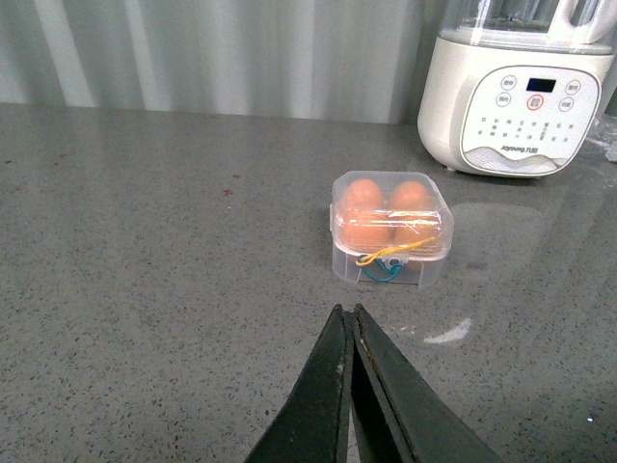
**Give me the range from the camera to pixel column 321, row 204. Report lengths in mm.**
Its depth is about 444mm.

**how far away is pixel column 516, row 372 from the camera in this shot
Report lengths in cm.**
I'd say 25.5cm.

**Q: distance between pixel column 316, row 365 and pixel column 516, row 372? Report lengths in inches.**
roughly 9.3in

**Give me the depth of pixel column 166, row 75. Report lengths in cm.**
Depth: 71.9cm.

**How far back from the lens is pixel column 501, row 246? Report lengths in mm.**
It's about 387mm away.

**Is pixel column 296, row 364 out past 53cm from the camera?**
no

